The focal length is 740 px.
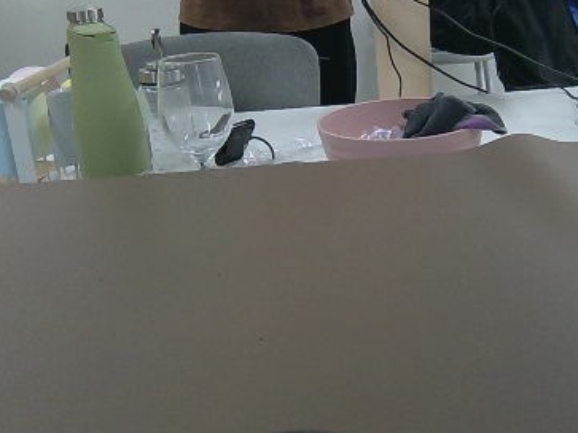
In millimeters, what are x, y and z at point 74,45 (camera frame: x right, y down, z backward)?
(-206, -165, -736)

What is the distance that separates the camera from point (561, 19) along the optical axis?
1.45 metres

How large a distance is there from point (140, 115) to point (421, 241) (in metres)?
0.39

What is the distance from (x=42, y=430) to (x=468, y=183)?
1.242 ft

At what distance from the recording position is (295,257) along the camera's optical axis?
50.3 centimetres

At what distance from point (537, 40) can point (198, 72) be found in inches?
37.63

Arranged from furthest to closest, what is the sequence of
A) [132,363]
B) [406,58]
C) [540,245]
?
[406,58] > [540,245] > [132,363]

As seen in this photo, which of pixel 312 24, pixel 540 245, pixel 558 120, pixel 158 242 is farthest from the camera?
pixel 312 24

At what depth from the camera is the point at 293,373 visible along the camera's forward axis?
37.3cm

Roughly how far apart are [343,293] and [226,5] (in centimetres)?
129.5

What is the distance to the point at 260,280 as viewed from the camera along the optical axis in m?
0.47

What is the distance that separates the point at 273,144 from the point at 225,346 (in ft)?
2.48

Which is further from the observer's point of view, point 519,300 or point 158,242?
point 158,242

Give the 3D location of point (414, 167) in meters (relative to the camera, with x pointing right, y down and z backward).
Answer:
(0.111, -0.043, -0.649)

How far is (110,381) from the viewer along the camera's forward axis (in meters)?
0.39

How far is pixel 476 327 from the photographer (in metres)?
0.39

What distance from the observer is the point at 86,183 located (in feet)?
2.31

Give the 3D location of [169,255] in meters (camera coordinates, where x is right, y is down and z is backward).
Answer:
(-0.082, 0.027, -0.527)

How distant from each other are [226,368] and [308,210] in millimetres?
217

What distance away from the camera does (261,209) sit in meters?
0.59

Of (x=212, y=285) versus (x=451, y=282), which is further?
(x=212, y=285)

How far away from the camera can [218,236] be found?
1.809 feet

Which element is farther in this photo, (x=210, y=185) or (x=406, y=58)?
(x=406, y=58)
